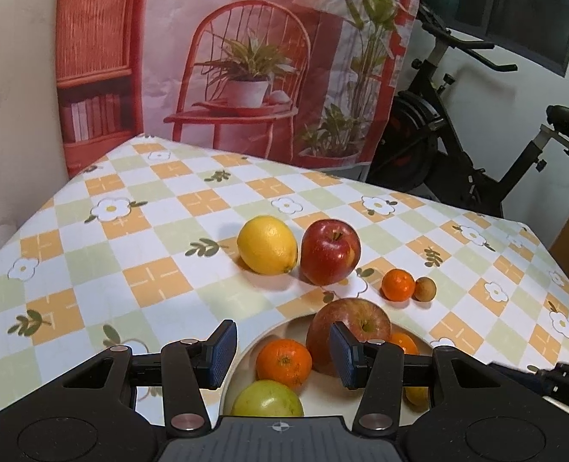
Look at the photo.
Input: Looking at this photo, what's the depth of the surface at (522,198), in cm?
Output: 119.8 cm
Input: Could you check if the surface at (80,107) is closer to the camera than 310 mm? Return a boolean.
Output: False
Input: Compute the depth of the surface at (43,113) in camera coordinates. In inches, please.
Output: 29.5 in
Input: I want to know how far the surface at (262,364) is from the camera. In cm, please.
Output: 20.8 cm
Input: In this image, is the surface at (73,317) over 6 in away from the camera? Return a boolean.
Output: True
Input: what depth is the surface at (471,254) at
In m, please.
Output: 0.435 m
